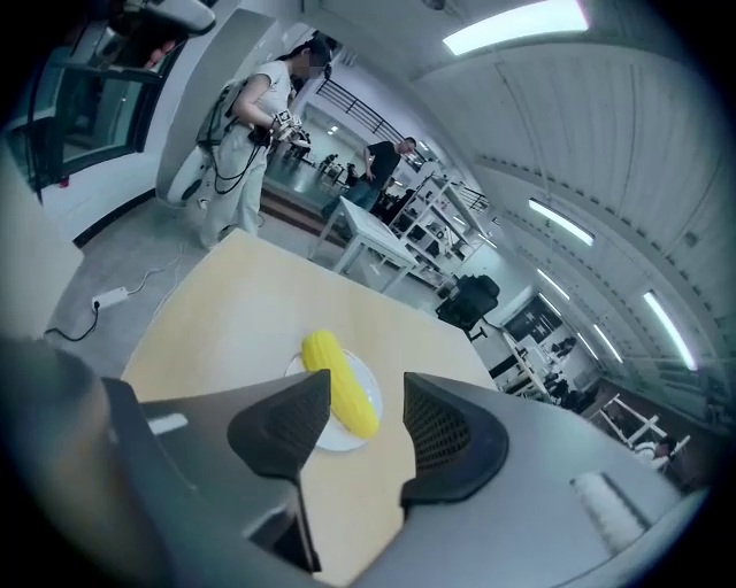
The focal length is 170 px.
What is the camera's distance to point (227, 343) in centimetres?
18.3

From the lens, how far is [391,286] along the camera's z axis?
141.2 cm

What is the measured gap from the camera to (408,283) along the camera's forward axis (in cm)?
343.1

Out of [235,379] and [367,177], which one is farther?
[367,177]

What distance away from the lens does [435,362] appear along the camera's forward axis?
1.477 feet

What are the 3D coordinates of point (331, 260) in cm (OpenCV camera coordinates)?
(-48.7, -31.4, 214.5)

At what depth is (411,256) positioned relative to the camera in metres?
1.31

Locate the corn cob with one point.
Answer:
(342, 386)

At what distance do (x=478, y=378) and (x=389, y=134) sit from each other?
7.98 metres

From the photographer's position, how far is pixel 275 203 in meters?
2.09

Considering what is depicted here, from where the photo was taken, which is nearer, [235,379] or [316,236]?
[235,379]

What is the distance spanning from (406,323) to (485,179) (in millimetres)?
4034

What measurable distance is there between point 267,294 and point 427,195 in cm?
333.5

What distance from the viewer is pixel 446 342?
0.59 metres

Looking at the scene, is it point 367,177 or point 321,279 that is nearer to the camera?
point 321,279

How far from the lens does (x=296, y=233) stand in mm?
2093

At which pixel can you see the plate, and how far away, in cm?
(298, 364), 22.3 cm

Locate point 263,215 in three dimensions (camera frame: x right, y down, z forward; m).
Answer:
(-1.346, -0.882, 1.904)

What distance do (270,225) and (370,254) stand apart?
1829 millimetres
